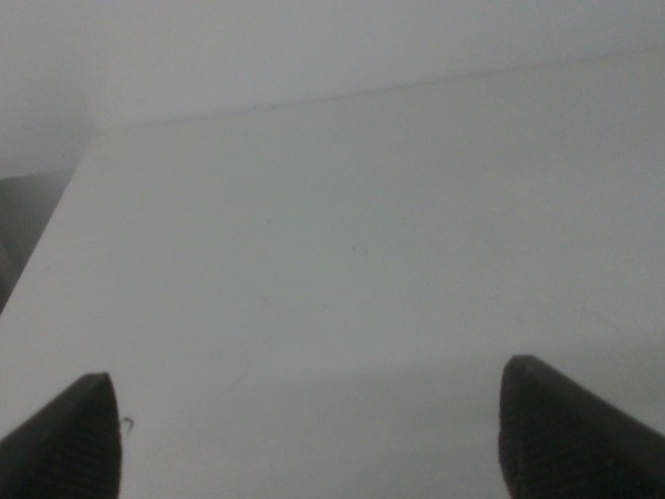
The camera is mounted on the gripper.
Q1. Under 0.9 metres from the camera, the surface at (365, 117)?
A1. Yes.

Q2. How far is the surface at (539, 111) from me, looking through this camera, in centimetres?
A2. I'd say 53.4 centimetres.

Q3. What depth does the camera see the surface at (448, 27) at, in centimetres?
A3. Its depth is about 59.8 centimetres.

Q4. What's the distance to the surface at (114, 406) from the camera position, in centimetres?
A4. I'd estimate 11.1 centimetres.

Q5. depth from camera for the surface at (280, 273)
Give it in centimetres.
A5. About 38.7 centimetres from the camera.

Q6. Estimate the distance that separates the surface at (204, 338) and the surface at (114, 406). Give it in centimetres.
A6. About 23.8 centimetres, straight-line.

